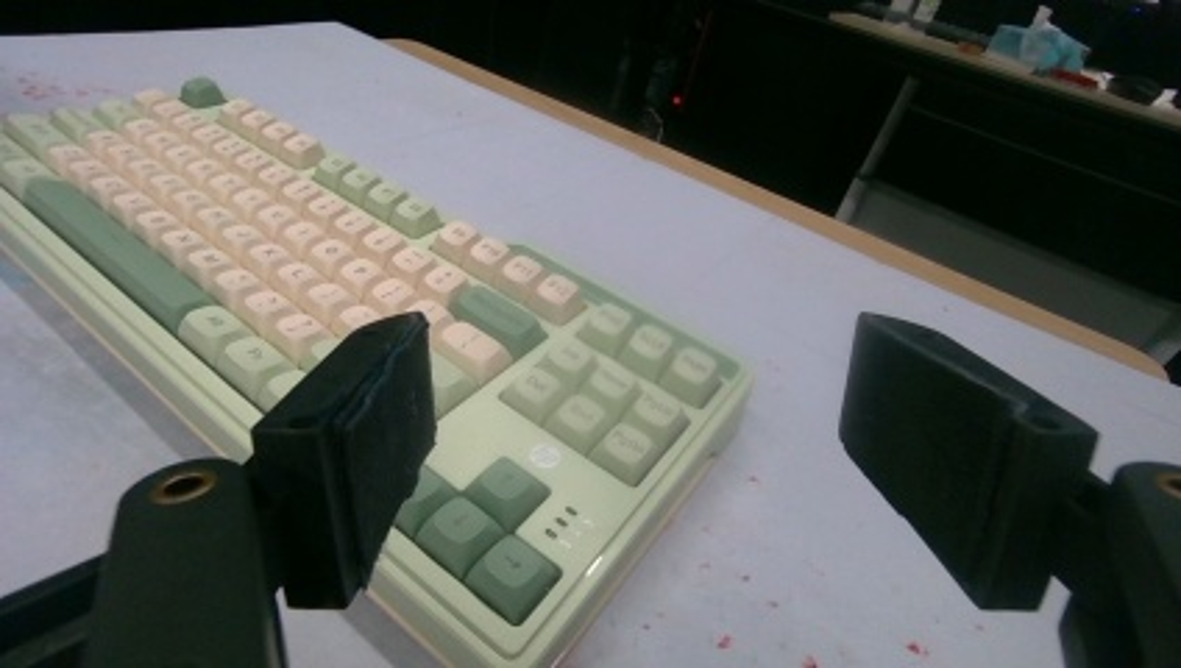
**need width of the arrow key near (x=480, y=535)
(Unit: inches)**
0.7 inches

